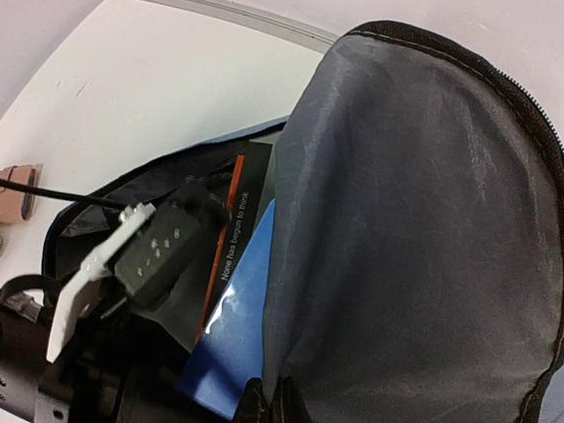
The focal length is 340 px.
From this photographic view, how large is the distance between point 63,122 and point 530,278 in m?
0.543

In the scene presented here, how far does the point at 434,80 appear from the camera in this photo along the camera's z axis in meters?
0.185

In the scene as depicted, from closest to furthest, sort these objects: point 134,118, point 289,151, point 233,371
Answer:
1. point 233,371
2. point 289,151
3. point 134,118

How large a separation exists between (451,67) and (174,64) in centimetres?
34.7

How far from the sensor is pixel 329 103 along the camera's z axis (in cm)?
16.8

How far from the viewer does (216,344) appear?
0.455 feet

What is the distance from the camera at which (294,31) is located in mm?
411

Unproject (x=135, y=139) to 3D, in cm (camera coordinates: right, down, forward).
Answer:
(-17.3, -8.5, 37.5)

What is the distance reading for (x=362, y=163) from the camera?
174 millimetres

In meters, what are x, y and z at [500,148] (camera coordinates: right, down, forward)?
(0.137, -0.040, 0.183)

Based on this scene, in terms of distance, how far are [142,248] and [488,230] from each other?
185 millimetres

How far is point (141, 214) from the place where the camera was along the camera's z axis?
4.81 inches

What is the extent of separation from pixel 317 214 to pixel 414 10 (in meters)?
0.290

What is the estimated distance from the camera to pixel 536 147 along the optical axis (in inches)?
7.01

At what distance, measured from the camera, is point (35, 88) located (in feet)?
1.447

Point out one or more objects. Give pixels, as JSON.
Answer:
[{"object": "dark book", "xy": [243, 226]}]

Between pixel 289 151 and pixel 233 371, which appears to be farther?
pixel 289 151

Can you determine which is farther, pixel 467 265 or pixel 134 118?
pixel 134 118
